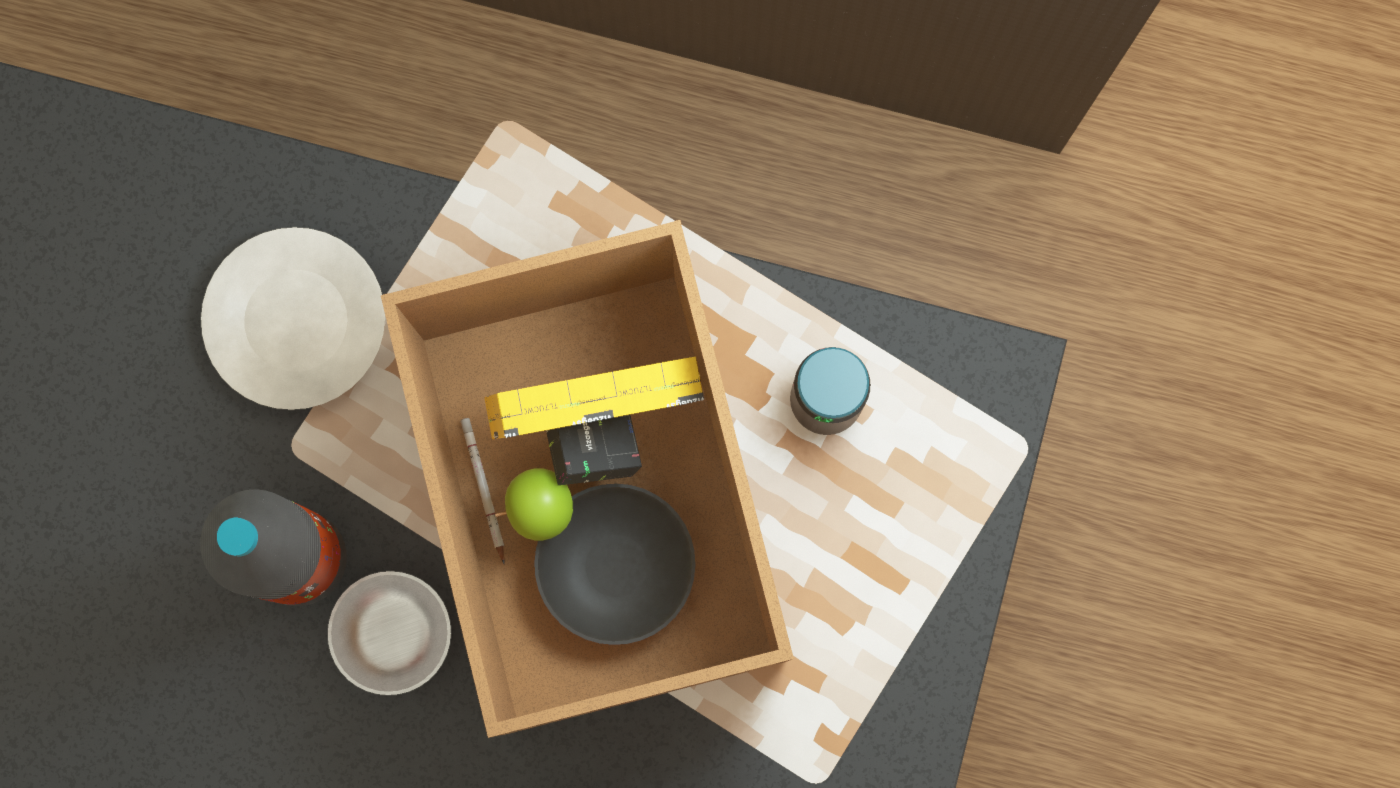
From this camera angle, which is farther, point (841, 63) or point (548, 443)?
point (841, 63)

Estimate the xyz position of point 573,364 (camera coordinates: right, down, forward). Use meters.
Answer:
(-0.117, -0.027, 2.306)

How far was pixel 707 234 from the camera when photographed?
303.6 cm

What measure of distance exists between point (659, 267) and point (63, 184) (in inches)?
22.50

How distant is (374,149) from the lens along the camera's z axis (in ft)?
10.006

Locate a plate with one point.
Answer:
(293,318)

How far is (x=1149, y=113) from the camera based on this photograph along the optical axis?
3.053 meters

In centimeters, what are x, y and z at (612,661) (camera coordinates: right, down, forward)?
(-8.0, 24.4, 227.3)

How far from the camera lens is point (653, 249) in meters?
2.149

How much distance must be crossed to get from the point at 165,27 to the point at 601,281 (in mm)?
1066

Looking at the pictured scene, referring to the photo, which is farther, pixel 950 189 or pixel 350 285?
pixel 950 189

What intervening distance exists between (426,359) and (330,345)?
96 millimetres

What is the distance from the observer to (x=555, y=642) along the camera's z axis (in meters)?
2.275

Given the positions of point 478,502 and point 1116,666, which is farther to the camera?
point 1116,666

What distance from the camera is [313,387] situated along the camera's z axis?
2.294 metres

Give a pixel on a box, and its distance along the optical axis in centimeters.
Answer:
[593, 398], 211.2 centimeters

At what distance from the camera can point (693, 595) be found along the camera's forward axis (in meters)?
2.280

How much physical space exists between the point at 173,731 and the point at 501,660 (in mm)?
306

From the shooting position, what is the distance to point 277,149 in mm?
2334
